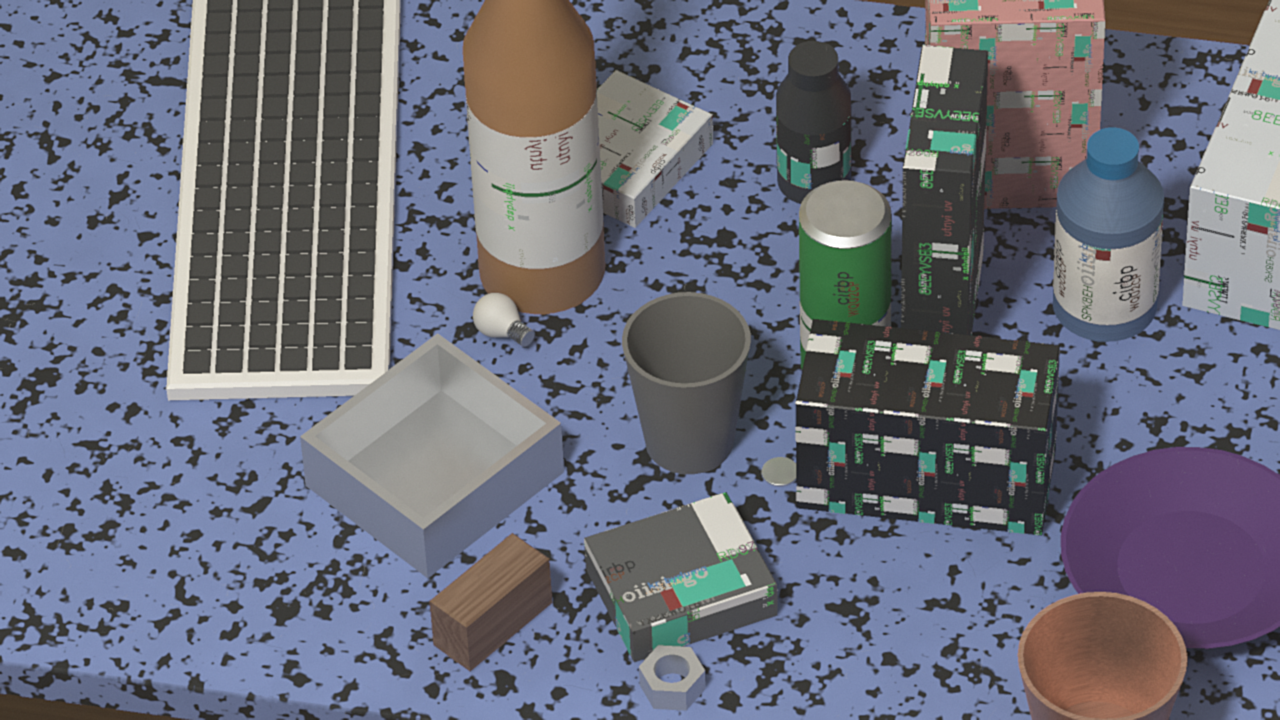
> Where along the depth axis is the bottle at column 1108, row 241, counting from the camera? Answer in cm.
313 cm.
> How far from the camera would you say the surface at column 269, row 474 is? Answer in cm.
314 cm.
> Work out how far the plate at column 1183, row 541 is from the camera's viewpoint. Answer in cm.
308 cm.
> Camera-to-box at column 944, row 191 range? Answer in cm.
306 cm.
